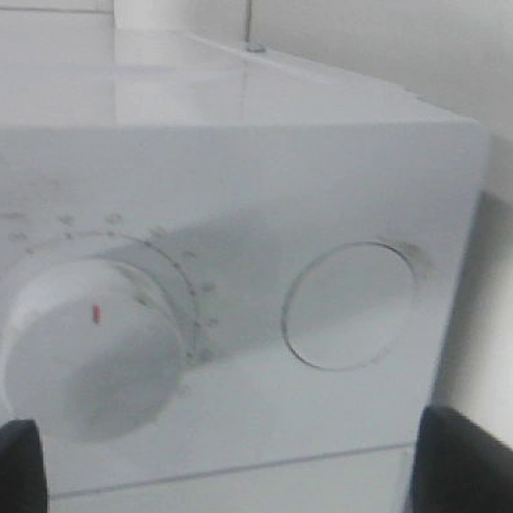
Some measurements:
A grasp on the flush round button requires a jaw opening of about 34 millimeters.
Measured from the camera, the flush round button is 157 millimeters away.
